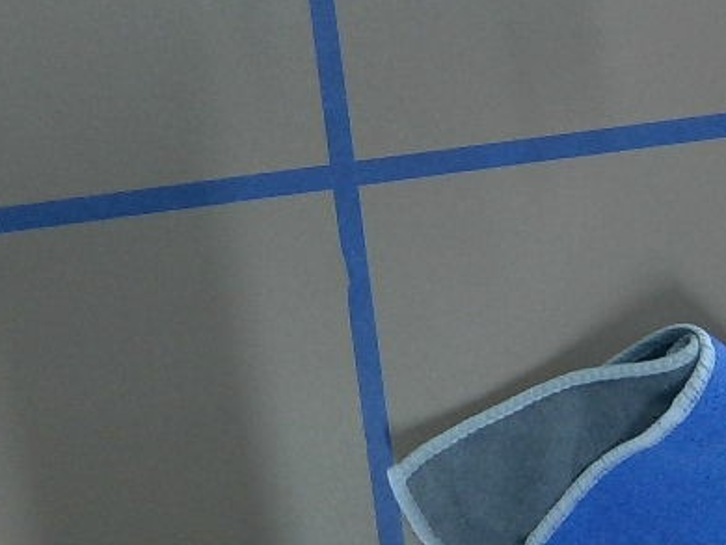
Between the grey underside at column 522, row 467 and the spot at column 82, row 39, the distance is 24.5 centimetres.
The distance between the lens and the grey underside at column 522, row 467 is 34.9 centimetres.
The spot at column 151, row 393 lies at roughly 35.6 centimetres from the camera.
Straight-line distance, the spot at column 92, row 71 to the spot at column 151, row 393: 13.0 centimetres.
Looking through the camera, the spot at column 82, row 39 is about 34.5 centimetres away.
